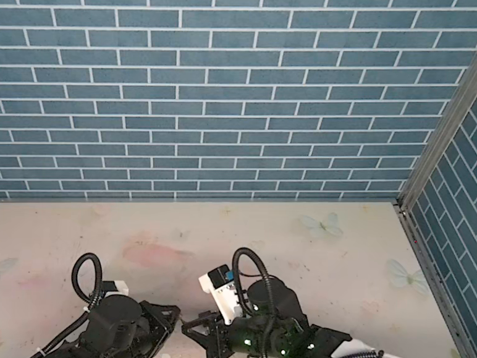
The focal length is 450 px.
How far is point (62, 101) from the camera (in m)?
1.035
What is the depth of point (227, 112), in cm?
105.8
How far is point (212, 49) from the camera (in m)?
0.941
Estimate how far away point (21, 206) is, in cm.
125.4
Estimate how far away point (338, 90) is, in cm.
101.8
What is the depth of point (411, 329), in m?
1.005
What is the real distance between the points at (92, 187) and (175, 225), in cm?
25.4
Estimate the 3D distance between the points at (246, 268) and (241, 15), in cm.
55.0
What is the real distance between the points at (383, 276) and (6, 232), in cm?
94.3
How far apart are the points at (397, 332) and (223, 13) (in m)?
0.759
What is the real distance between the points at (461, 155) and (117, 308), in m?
0.907
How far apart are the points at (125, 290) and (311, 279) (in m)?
0.506
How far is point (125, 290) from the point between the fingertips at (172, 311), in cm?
9.8
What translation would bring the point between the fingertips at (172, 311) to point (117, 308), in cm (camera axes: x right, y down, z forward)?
-7.6, -3.3, -19.0
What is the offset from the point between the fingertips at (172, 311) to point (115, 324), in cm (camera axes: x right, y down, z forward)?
-7.6, -1.5, -21.3
